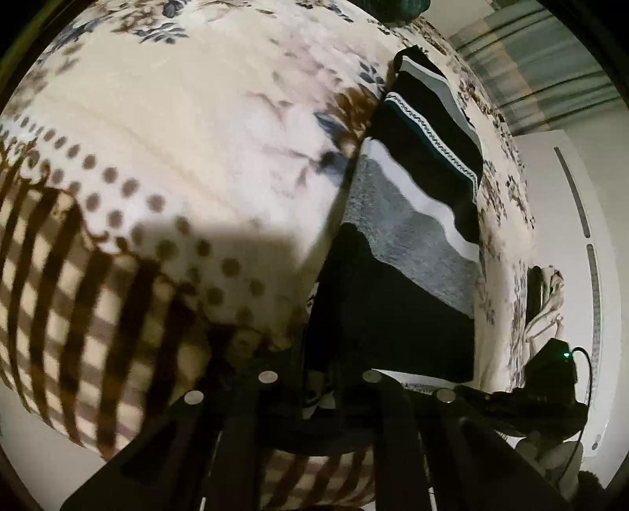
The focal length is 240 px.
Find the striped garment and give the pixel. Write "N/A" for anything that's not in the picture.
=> 409,252
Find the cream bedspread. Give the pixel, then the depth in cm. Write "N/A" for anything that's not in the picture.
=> 189,149, 11.7cm
